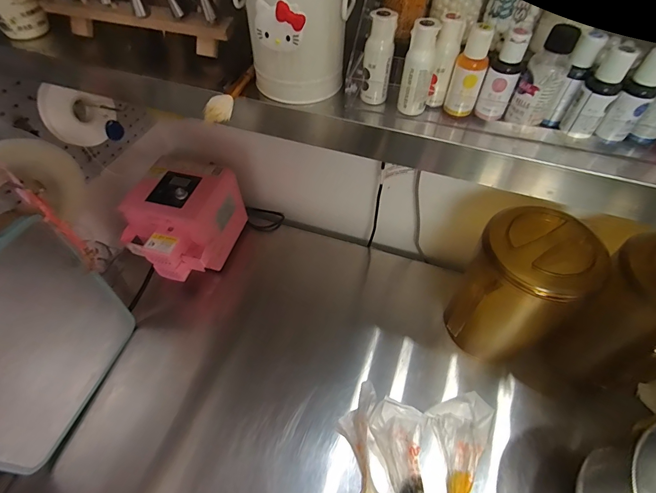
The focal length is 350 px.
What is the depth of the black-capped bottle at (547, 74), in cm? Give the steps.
Edge pixels: (569, 24), (521, 125)
Actual span: about 8.9 cm
Apparent span = sqrt((569 - 521)^2 + (125 - 24)^2) = 112 px
Depth = focal length * actual span / apparent span = 350 * 8.9 / 112 = 27.8 cm
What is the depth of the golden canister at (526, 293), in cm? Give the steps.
Edge pixels: (454, 342), (583, 223)
Actual span: about 31.3 cm
Apparent span = sqrt((583 - 454)^2 + (342 - 223)^2) = 176 px
Depth = focal length * actual span / apparent span = 350 * 31.3 / 176 = 62.2 cm
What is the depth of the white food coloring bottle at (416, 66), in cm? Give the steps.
Edge pixels: (428, 17), (409, 116)
Actual span: about 8.5 cm
Apparent span = sqrt((428 - 409)^2 + (116 - 17)^2) = 101 px
Depth = focal length * actual span / apparent span = 350 * 8.5 / 101 = 29.5 cm
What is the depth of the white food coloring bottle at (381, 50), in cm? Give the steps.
Edge pixels: (385, 7), (371, 105)
Actual span: about 8.6 cm
Apparent span = sqrt((385 - 371)^2 + (105 - 7)^2) = 99 px
Depth = focal length * actual span / apparent span = 350 * 8.6 / 99 = 30.4 cm
